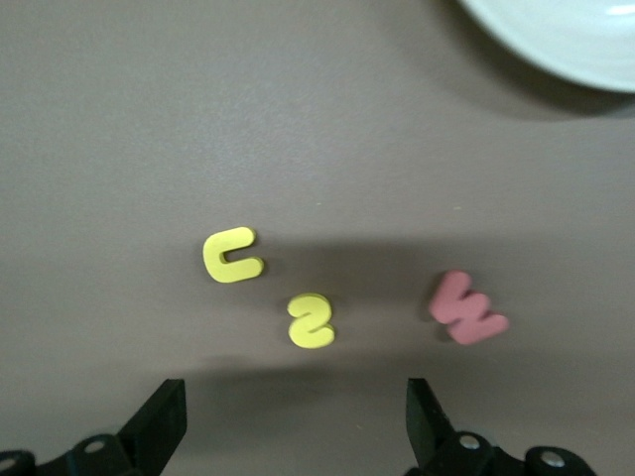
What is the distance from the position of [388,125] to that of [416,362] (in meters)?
0.114

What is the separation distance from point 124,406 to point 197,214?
0.102m

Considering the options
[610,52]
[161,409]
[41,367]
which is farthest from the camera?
[41,367]

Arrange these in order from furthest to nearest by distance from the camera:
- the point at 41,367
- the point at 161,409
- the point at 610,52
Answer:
the point at 41,367
the point at 610,52
the point at 161,409

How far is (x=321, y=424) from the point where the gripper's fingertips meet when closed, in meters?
0.041

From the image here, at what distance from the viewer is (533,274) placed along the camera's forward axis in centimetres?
18.4

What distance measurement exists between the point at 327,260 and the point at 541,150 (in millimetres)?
111

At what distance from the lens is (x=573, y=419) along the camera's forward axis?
7.59 inches

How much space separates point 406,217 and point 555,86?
89 mm

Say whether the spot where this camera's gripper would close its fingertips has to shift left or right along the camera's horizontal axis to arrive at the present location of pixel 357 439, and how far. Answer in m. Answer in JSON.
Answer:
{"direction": "right", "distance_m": 0.029}

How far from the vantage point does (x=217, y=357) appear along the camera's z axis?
186mm

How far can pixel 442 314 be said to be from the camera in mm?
178

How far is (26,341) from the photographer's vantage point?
0.601 ft

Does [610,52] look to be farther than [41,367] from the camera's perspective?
No

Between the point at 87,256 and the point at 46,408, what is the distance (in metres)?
0.080

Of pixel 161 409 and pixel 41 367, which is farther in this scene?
pixel 41 367

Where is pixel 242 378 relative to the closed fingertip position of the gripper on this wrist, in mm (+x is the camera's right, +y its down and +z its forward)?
(-28, 4, 23)

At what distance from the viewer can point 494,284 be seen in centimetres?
18.4

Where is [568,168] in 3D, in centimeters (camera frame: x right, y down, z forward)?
(11.5, -3.5, 17.8)

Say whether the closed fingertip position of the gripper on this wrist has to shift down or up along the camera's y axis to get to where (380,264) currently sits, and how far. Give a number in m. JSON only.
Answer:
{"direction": "up", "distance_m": 0.052}

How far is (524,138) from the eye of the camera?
0.176 meters

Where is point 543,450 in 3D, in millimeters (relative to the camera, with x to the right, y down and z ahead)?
(58, 55, 100)

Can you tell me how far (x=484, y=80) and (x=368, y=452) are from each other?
0.187 m

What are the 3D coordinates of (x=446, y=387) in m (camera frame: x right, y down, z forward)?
(0.063, 0.072, 0.190)

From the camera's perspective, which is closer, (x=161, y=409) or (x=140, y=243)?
(x=161, y=409)

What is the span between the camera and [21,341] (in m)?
0.183

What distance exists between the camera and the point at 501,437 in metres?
0.193
